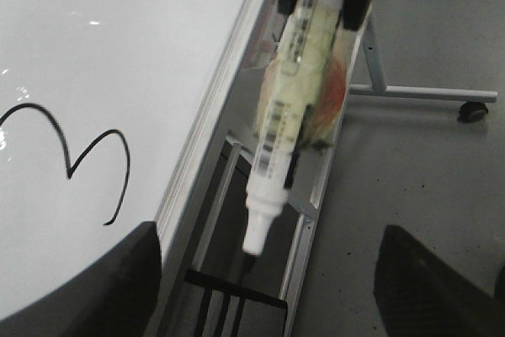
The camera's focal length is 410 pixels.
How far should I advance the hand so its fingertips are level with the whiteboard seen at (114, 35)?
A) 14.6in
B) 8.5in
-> B
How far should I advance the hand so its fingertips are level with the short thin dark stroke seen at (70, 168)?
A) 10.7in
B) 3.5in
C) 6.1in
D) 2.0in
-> C
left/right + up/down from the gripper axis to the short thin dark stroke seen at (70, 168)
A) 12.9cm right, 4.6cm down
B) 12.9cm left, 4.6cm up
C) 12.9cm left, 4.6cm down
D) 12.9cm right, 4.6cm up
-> C
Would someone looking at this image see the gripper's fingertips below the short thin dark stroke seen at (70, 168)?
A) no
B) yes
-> B
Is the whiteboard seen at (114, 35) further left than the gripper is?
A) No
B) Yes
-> B
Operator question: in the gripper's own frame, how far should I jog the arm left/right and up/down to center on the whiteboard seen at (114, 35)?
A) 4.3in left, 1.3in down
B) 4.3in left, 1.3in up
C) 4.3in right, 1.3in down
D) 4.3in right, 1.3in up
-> B
